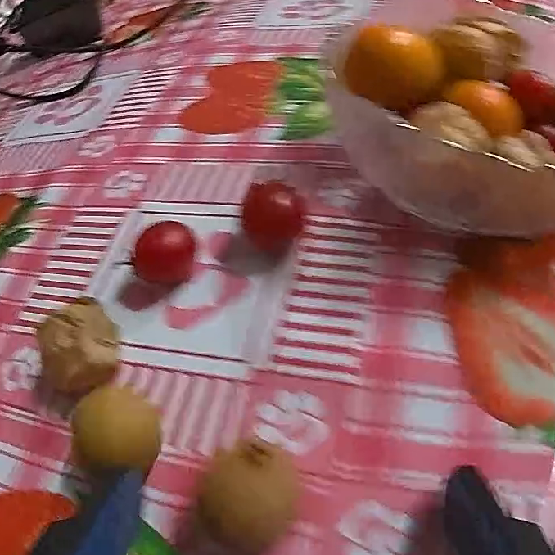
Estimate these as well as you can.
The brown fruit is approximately 2.4 cm in width.
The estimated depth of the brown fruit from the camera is 10.9 cm.
